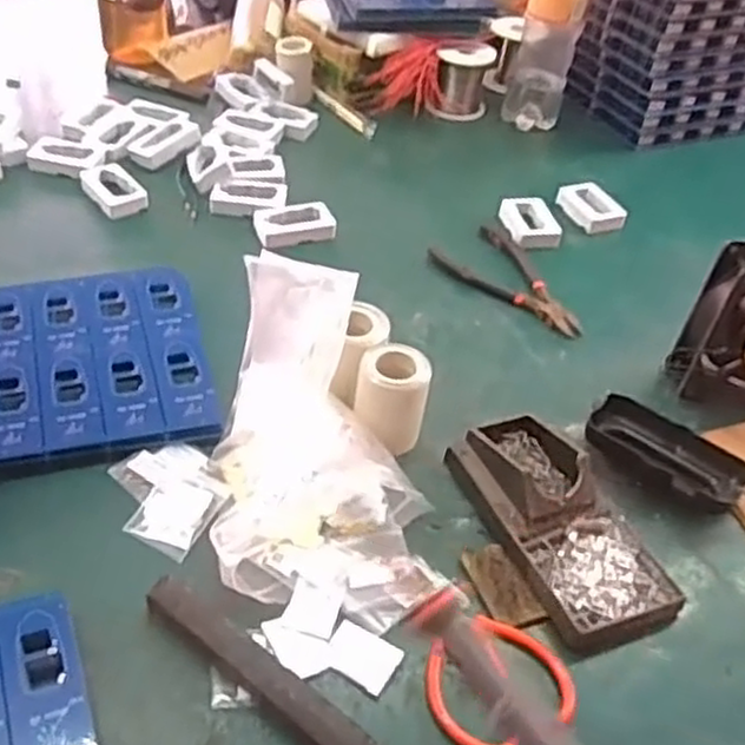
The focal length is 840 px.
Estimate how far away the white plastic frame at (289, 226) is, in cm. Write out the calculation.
Edge pixels: (254, 233), (335, 217)
Real span parallel to the image plane: about 7.7 cm
Apparent span = sqrt((335 - 254)^2 + (233 - 217)^2) = 83 px
Distance = focal length * real span / apparent span = 840 * 7.7 / 83 = 77.9 cm
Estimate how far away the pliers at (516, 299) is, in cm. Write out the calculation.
Edge pixels: (427, 250), (581, 331)
Real span parallel to the image plane: about 15.3 cm
Apparent span = sqrt((581 - 427)^2 + (331 - 250)^2) = 174 px
Distance = focal length * real span / apparent span = 840 * 15.3 / 174 = 73.9 cm
